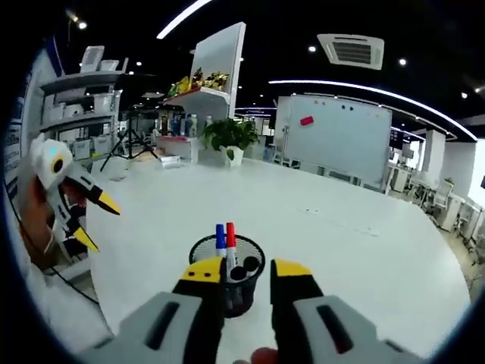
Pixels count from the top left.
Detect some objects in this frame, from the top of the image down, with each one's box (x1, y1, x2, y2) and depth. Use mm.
1. whiteboard: [284, 96, 392, 186]; 1026 mm
2. plastic bottle: [189, 114, 198, 137]; 1099 mm
3. plastic bottle: [178, 115, 187, 136]; 1224 mm
4. red whiteboard eraser: [300, 116, 314, 126]; 1202 mm
5. green potted plant: [203, 118, 258, 168]; 897 mm
6. black tripod: [100, 118, 159, 172]; 846 mm
7. red marker: [226, 222, 237, 278]; 194 mm
8. blue marker: [216, 224, 226, 257]; 192 mm
9. black mesh pen holder: [189, 234, 265, 318]; 150 mm

